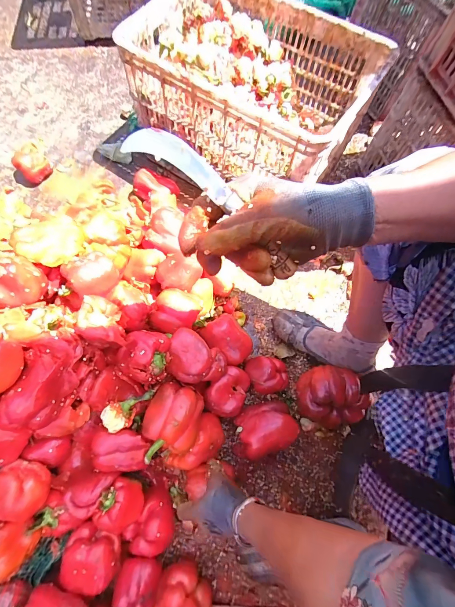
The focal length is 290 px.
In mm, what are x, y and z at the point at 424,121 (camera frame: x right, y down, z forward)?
(428, -396, 661)

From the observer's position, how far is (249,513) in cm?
38.0

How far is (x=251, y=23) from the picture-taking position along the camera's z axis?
716mm

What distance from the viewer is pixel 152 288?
0.643 metres

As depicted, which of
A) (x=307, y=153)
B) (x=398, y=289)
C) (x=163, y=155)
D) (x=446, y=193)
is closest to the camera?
(x=163, y=155)

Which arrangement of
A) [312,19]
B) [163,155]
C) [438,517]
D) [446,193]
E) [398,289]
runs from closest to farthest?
1. [163,155]
2. [446,193]
3. [438,517]
4. [398,289]
5. [312,19]

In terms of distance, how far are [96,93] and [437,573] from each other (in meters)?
1.309

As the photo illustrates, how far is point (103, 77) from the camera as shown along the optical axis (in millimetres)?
1005

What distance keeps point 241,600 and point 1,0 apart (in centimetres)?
206.8

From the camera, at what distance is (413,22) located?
2.499ft

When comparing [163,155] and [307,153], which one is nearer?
[163,155]

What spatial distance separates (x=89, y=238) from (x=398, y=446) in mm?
587

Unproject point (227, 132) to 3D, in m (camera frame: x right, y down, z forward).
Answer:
(-0.003, -0.376, 0.651)

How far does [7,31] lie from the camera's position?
41.54 inches

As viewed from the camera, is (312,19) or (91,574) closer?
(91,574)

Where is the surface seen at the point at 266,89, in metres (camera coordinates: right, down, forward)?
(0.097, -0.544, 0.755)

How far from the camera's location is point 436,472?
311 millimetres

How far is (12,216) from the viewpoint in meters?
0.795

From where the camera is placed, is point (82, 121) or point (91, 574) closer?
point (91, 574)

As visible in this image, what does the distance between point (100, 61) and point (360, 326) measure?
123.9 centimetres

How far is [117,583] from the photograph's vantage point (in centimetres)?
47.1

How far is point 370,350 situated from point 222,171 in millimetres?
547

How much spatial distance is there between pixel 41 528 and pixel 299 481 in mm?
472
